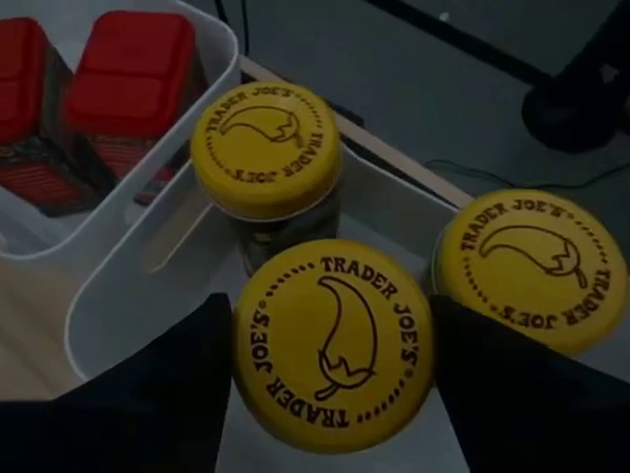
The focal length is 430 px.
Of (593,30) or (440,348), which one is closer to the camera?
(440,348)

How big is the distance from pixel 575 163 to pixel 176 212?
1.29 metres

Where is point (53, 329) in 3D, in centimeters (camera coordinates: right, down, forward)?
(-14.4, 5.1, 22.7)

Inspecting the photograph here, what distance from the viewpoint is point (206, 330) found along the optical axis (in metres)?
0.08

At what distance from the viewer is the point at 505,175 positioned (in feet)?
3.87

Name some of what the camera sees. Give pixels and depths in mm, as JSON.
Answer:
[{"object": "yellow-lid jar", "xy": [334, 344], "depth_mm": 91}]

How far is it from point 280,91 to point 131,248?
0.08 metres

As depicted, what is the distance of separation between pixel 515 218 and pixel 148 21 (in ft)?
0.58

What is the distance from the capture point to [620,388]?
0.06 m

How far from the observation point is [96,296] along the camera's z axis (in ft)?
0.49

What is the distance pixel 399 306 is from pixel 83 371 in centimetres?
10.7

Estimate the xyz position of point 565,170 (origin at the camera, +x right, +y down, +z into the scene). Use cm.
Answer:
(67.9, -18.0, 118.6)

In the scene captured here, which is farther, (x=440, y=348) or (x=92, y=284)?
(x=92, y=284)

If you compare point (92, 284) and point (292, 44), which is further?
point (292, 44)

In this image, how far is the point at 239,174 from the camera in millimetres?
127

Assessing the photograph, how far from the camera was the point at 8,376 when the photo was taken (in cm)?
21.8

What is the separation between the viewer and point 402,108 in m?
1.27

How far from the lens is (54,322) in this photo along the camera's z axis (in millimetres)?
228
